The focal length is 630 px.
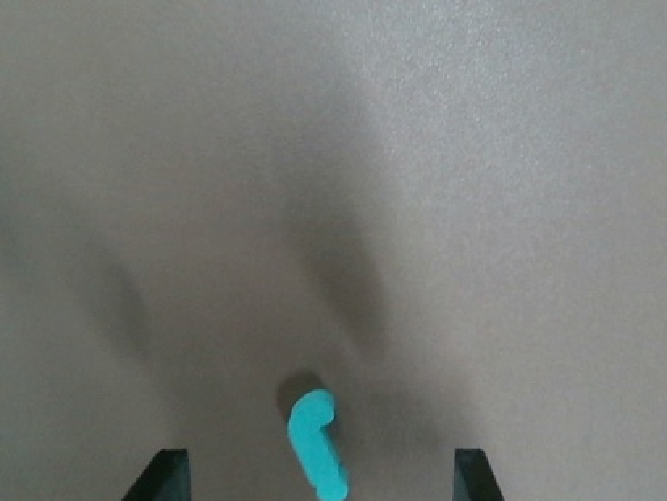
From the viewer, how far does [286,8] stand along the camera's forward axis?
0.168m

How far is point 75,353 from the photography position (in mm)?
184

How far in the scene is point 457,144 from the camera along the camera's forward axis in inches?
6.83

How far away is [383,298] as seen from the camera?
0.181 m

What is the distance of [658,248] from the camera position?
0.584 feet

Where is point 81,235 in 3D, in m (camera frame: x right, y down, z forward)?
(-0.071, -0.004, 0.178)

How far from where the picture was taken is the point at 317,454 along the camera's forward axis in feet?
0.577

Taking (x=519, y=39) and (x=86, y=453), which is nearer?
(x=519, y=39)

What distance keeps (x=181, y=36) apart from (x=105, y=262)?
6.6cm

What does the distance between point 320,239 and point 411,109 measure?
44 millimetres

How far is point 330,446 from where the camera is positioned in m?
0.179

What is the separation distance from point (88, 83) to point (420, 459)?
144 millimetres

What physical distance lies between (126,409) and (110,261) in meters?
0.045

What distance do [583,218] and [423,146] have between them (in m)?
0.051

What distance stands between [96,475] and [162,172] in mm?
94

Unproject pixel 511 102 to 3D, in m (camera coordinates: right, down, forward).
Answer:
(0.049, -0.041, 0.171)

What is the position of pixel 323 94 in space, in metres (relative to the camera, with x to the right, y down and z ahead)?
(-0.003, -0.043, 0.171)

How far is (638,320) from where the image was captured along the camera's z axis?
182 mm

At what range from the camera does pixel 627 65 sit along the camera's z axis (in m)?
0.169

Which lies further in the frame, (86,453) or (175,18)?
(86,453)
